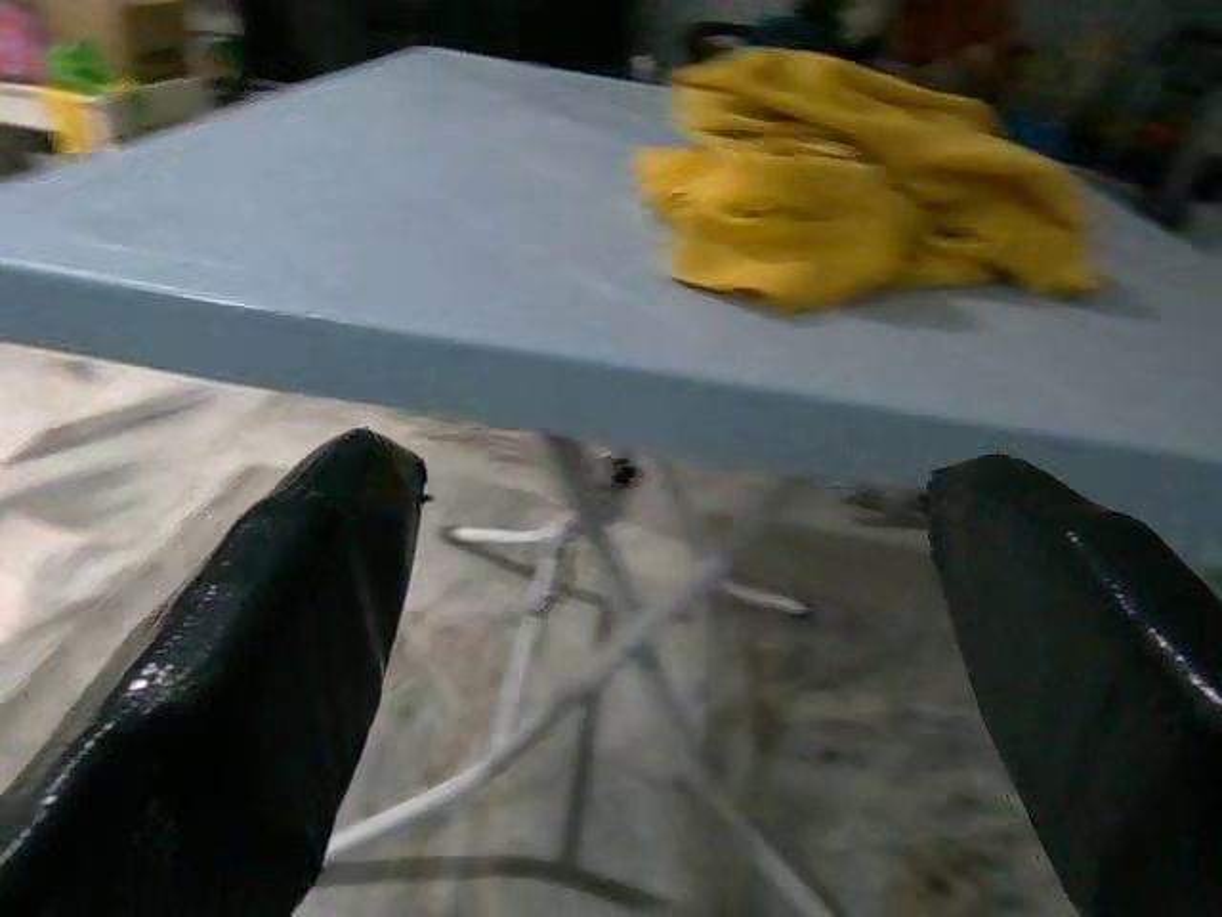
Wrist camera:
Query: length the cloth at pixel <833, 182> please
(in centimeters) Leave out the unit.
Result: 24.4
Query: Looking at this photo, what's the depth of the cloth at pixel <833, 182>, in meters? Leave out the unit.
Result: 0.418
